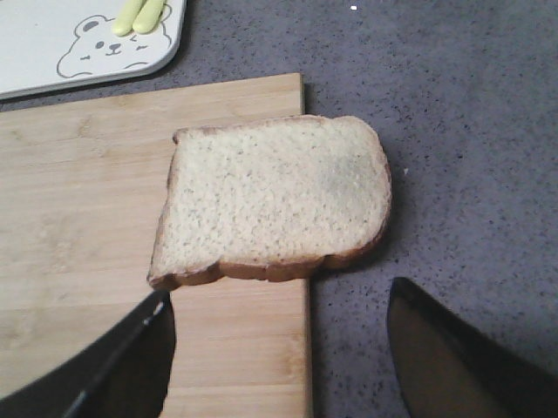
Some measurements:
To fit around the bread, the fingers should spread 5 inches.
